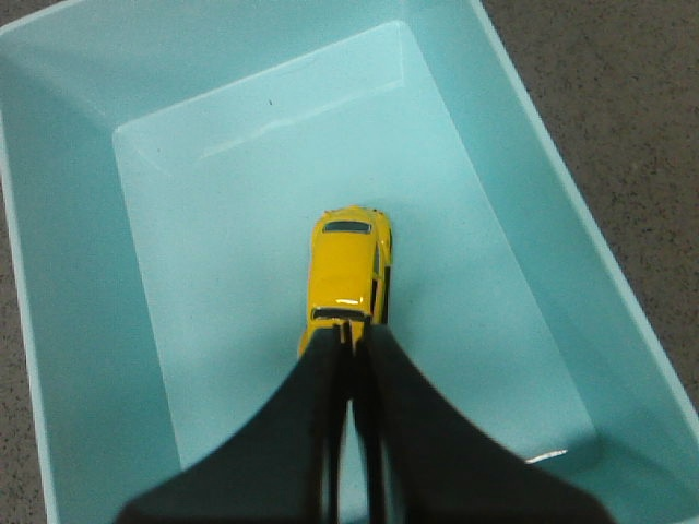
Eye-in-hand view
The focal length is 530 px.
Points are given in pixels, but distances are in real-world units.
spatial distance the spot at pixel [224, 260] to the spot at pixel [166, 114] ... 5 inches
spatial distance the spot at pixel [322, 249] to the spot at pixel [494, 189] ... 4 inches
spatial distance the spot at pixel [662, 25] to the spot at pixel [428, 203] ... 7 inches
the spot at pixel [224, 260]/the spot at pixel [322, 249] closer to camera ... The spot at pixel [322, 249]
